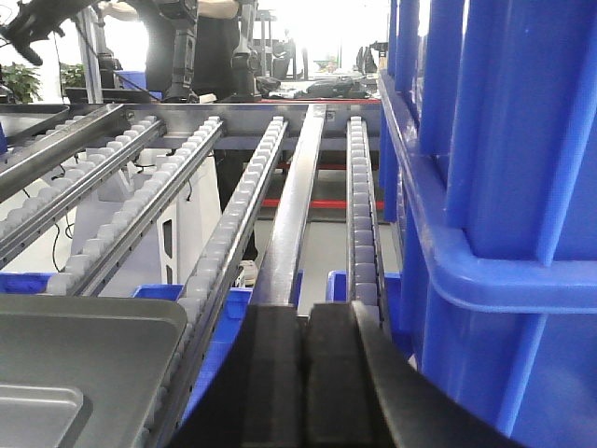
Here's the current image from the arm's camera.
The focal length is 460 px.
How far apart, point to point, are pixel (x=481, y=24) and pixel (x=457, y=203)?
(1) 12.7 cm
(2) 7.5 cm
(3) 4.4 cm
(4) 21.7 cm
(2)
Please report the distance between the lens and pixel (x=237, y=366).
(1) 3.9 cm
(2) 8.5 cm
(2)
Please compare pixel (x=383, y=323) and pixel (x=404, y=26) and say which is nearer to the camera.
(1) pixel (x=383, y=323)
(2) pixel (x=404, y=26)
(1)
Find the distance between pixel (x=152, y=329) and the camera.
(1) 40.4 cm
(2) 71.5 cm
(1)
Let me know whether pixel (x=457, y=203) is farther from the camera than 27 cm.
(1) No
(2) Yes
(1)
